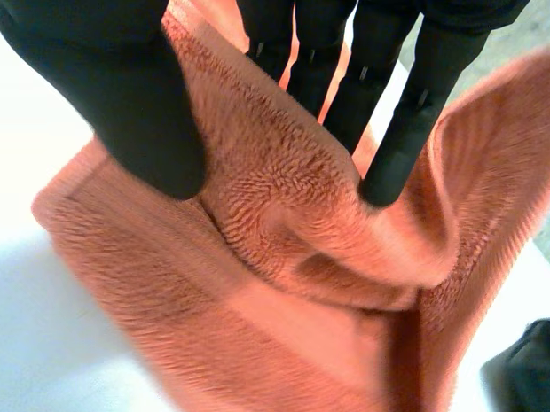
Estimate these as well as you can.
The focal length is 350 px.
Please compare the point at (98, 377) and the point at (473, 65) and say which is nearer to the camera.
point at (98, 377)
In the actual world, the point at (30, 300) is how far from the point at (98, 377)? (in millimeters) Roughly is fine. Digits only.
33
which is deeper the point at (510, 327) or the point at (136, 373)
point at (510, 327)
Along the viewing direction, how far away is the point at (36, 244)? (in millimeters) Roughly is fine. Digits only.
121
